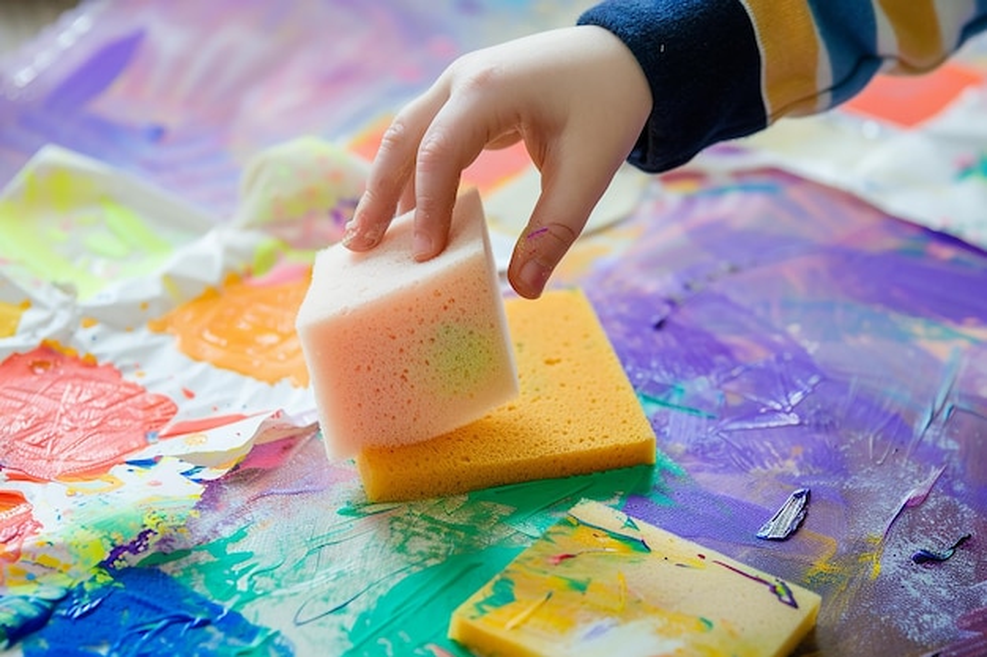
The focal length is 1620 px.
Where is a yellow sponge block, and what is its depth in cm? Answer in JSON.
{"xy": [533, 423], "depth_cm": 48.4}
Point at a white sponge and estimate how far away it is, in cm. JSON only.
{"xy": [407, 336], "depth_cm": 45.1}
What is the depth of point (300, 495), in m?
0.468
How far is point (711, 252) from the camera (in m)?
0.600
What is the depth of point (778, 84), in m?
0.502
